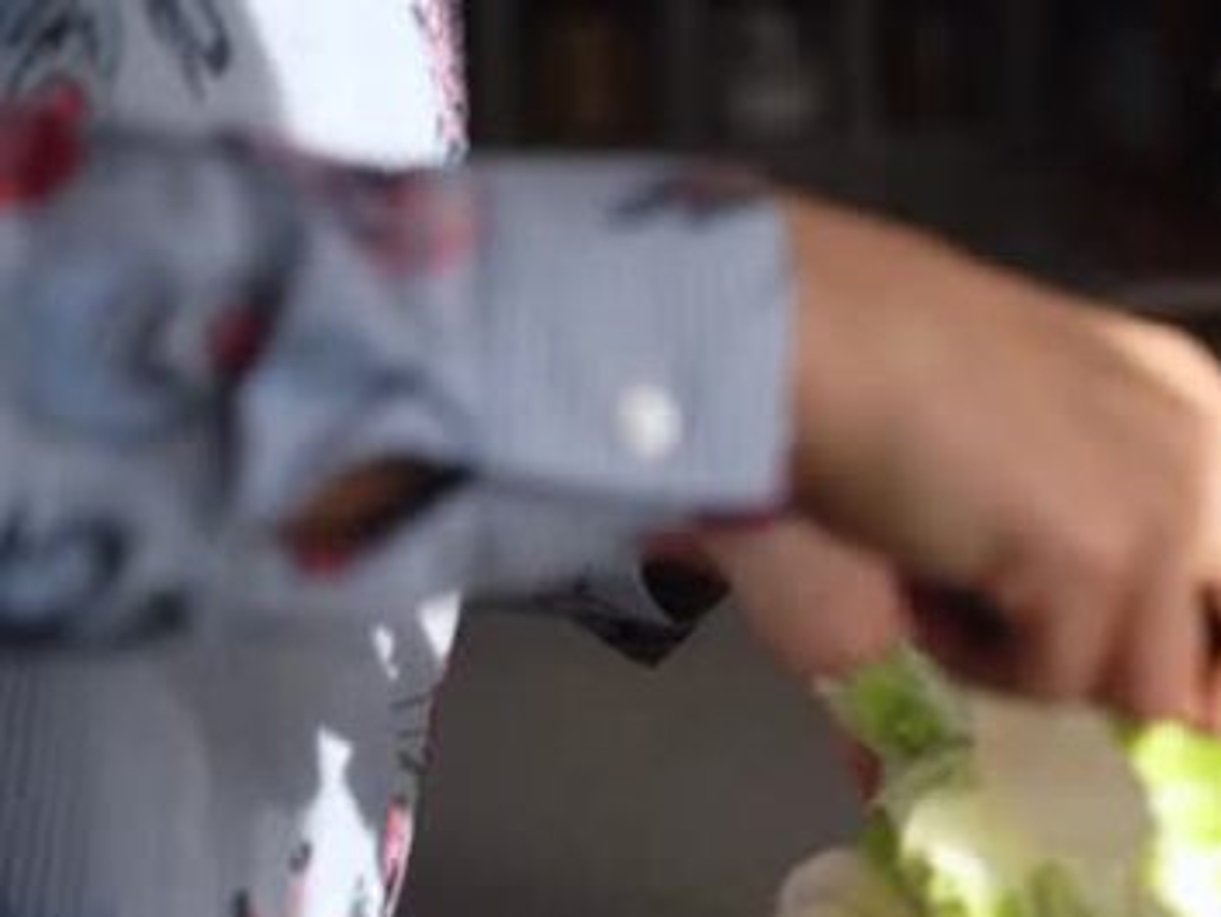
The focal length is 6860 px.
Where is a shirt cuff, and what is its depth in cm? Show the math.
Pixel: (634, 333)
Opposite edges: (558, 164), (714, 513)
Apparent size = sqrt((714 - 558)^2 + (513 - 164)^2) = 382 px
Physical size: about 8.3 cm
Distance from the camera = focal length * physical size / apparent size = 6860 * 8.3 / 382 = 149.1 cm
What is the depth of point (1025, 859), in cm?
173.6
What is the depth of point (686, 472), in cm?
148.9
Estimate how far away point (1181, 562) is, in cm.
151.9
